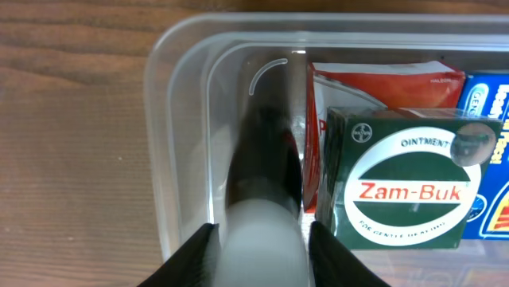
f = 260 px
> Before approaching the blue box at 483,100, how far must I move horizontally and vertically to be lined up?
The sideways and vertical offset from the gripper's axis to the blue box at 483,100 is 11.0 centimeters to the right and 3.7 centimeters up.
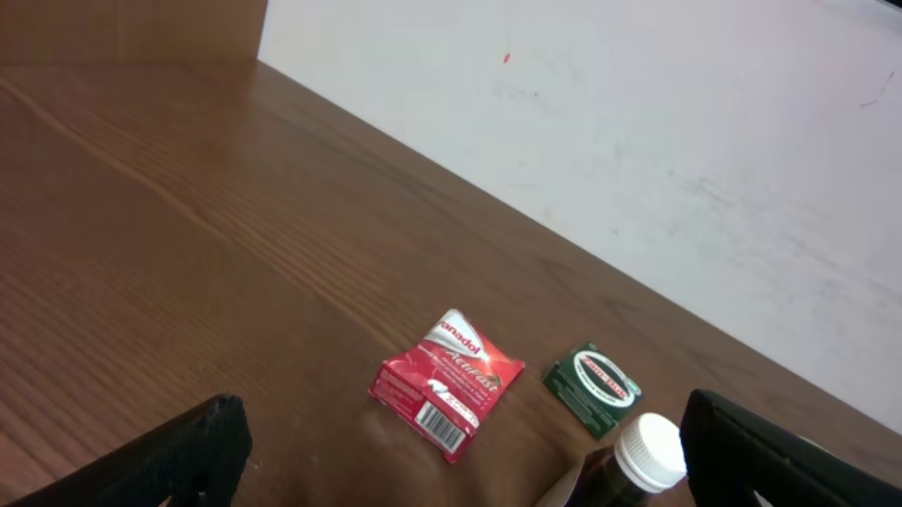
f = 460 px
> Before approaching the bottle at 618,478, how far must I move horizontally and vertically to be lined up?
The sideways and vertical offset from the gripper's axis to the bottle at 618,478 is 7.6 centimeters to the right and 11.3 centimeters down.
